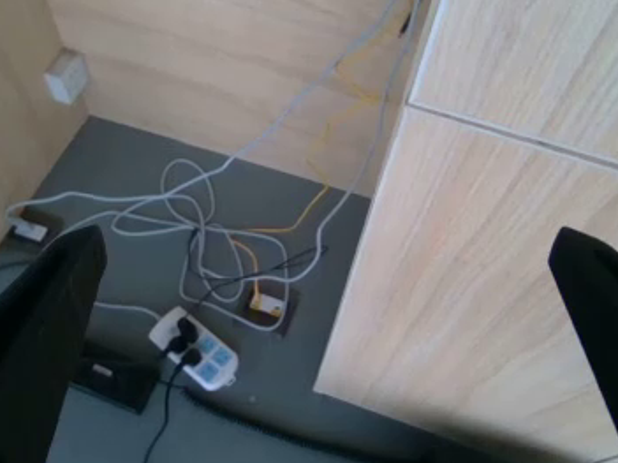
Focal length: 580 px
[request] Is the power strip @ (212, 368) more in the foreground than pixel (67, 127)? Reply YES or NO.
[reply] YES
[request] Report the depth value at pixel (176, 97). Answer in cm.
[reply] 113.0 cm
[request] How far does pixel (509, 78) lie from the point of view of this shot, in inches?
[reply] 14.5 in
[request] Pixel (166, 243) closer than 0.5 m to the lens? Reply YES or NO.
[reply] NO
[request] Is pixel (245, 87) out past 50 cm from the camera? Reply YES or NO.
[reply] YES
